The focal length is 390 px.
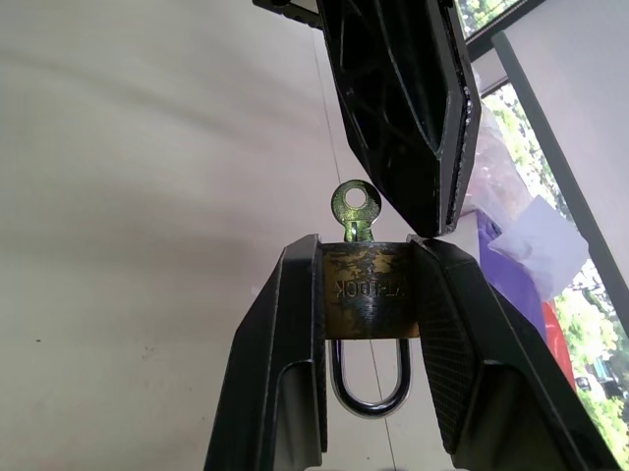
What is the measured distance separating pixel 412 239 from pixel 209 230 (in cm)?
16.6

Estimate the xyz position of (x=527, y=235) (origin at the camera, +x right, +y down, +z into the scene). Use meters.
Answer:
(0.254, 0.001, 0.449)

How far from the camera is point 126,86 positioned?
9.69 inches

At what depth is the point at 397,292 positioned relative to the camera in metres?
0.09

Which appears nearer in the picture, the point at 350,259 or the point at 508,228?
the point at 350,259

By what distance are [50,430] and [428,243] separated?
152 mm

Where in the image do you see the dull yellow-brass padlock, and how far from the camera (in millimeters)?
(366, 291), 95 millimeters

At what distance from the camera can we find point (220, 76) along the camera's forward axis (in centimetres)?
32.8

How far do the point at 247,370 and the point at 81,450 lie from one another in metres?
0.13

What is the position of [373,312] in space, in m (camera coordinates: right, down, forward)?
(0.016, 0.019, 0.094)

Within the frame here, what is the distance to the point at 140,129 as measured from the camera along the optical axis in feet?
0.78

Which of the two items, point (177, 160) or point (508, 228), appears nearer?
point (177, 160)

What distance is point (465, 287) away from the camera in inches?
2.76

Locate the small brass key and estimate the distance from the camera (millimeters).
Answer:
[356, 208], 105 millimeters

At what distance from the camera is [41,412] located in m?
0.14

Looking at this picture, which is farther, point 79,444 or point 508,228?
point 508,228

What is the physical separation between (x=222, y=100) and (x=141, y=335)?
20.5 cm

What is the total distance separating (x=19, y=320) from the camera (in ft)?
0.49

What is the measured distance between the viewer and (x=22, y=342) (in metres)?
0.15
